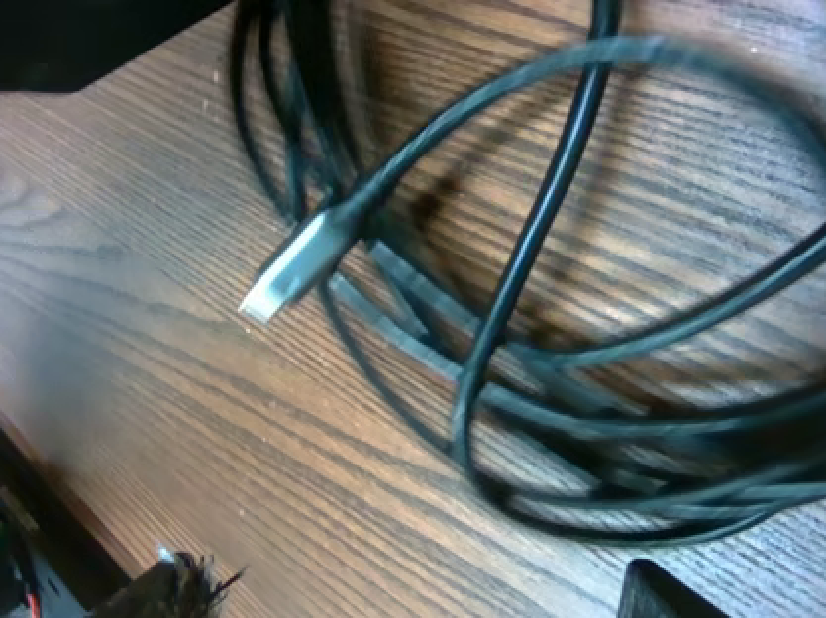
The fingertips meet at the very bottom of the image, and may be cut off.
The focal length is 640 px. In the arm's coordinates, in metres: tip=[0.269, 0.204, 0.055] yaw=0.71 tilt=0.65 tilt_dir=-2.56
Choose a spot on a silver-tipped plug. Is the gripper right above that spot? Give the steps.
Silver-tipped plug: at (306, 258)
Spot straight below the gripper: (598, 432)
Error right in the image ~ -0.082 m
Error up in the image ~ 0.031 m
Image right, in the arm's axes = (cos(yaw), sin(yaw)) = (cos(0.71), sin(0.71)) = (0.758, 0.652)
Image up, in the arm's axes = (-sin(yaw), cos(yaw)) = (-0.652, 0.758)
Move = error right * image right + error up * image up = -0.082 * (0.758, 0.652) + 0.031 * (-0.652, 0.758) = (-0.082, -0.030) m
New position = tip + move = (0.269, 0.204) + (-0.082, -0.030) = (0.187, 0.174) m
Distance to move = sqrt((-0.082)**2 + (-0.030)**2) = 0.087 m
Lined up (within 0.02 m)? 0.087 >= 0.02, so no
